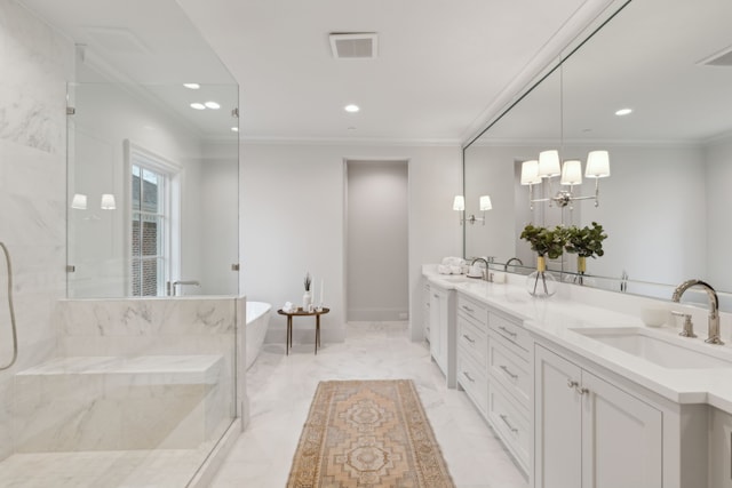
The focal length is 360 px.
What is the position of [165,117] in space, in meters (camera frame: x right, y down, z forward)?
(-1.26, -0.80, 2.27)

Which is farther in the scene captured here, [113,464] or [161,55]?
[161,55]

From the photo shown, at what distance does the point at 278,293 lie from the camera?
4520 millimetres

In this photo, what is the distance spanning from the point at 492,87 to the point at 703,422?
282 centimetres

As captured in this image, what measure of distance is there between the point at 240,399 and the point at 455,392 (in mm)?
1654

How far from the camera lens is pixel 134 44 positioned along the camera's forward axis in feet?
7.51

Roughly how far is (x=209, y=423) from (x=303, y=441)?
0.56 metres

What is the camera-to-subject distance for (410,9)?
2.04 metres

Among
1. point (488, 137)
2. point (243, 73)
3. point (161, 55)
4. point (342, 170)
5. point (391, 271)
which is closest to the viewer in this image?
point (161, 55)

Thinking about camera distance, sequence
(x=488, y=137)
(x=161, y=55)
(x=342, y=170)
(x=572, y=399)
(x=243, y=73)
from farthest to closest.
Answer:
(x=342, y=170)
(x=488, y=137)
(x=243, y=73)
(x=161, y=55)
(x=572, y=399)

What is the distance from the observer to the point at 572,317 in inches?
67.1

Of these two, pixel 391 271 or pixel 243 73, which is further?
pixel 391 271

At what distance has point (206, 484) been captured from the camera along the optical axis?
1784 mm

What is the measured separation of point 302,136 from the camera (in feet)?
14.6

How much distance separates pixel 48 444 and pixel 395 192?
4726 mm

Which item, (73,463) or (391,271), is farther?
(391,271)

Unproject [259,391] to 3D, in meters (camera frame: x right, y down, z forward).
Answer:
(-0.88, 1.21, 2.96)

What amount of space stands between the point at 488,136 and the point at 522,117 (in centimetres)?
74

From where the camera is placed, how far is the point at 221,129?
2490 millimetres

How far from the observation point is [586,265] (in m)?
2.11

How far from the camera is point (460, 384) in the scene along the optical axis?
9.62ft

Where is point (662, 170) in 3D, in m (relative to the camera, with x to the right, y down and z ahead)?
(1.33, -0.33, 1.62)

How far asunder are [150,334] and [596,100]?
2.87m
